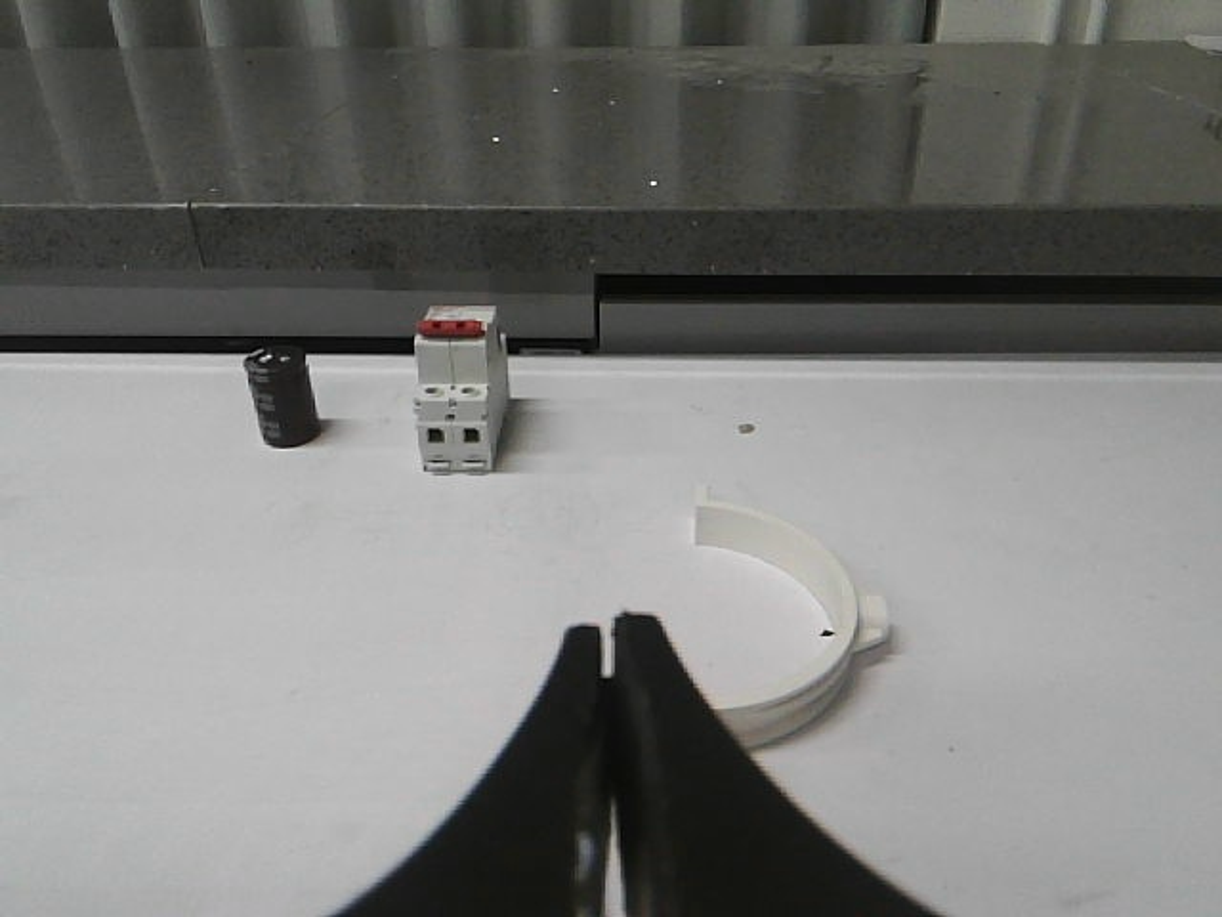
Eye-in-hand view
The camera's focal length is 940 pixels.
Prompt: Were the black cylinder at (277, 373) swapped with the white breaker, would the black cylinder at (277, 373) move toward the right side of the frame?
A) yes
B) no
Response: A)

Prompt: If crop_x is updated from the black cylinder at (277, 373)'s center x to the white breaker's center x, does the crop move toward the left or right?
A) left
B) right
Response: B)

